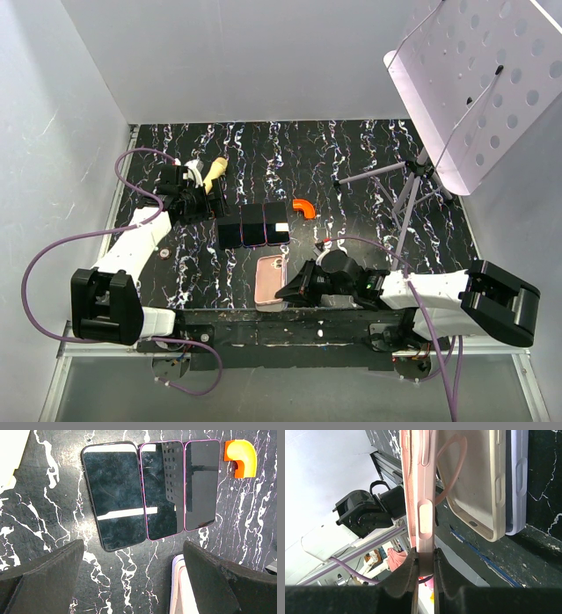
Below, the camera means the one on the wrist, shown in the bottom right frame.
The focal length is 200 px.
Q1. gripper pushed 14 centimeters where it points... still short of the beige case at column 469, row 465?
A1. Nope.

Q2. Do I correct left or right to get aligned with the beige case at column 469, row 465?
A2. Right.

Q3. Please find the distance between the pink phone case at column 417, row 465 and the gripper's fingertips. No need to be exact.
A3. Roughly 7 centimeters.

